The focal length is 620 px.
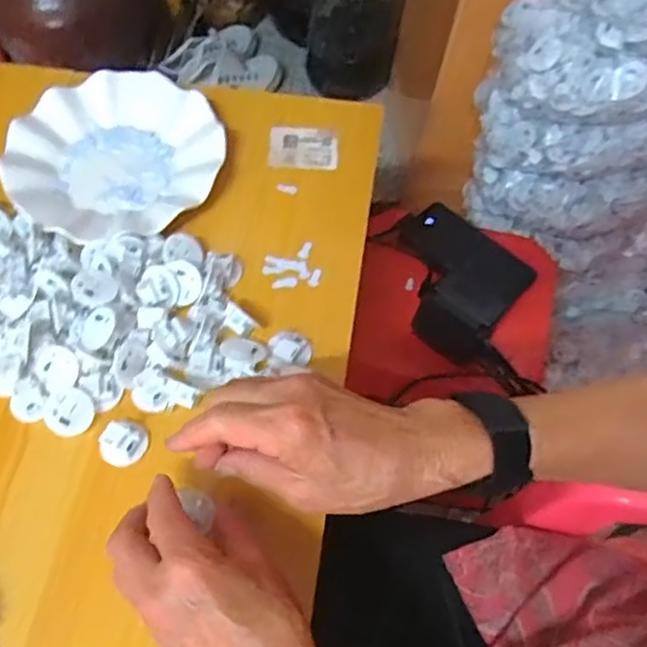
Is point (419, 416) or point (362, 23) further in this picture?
point (362, 23)

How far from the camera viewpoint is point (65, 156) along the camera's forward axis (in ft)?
1.786

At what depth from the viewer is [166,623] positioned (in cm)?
28.4

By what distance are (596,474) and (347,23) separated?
3.438 ft

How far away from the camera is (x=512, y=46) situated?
775 millimetres

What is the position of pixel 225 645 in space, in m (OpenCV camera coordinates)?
(-0.047, 0.155, 0.279)

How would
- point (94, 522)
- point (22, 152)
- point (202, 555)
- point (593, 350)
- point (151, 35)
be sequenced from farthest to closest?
point (151, 35)
point (593, 350)
point (22, 152)
point (94, 522)
point (202, 555)

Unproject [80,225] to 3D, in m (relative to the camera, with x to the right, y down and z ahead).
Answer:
(-0.199, -0.078, 0.499)

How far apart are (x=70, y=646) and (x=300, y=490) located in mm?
193

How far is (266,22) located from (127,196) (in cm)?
96.2

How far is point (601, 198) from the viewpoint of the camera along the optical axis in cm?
86.9

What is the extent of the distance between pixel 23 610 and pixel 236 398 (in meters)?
0.201

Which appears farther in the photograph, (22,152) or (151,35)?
(151,35)

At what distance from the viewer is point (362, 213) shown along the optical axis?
0.554m

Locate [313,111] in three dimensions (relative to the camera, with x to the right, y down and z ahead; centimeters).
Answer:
(-1.4, -18.6, 59.4)

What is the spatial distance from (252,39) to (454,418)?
1.156 metres

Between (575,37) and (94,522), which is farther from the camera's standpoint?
(575,37)

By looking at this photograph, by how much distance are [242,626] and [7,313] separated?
0.981 feet

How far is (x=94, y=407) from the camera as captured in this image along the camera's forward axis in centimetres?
41.7

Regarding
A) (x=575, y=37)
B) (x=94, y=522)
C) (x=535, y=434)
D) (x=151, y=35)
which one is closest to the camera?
(x=535, y=434)

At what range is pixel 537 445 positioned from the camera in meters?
0.340

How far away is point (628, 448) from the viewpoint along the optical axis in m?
0.358

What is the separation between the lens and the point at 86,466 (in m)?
0.418
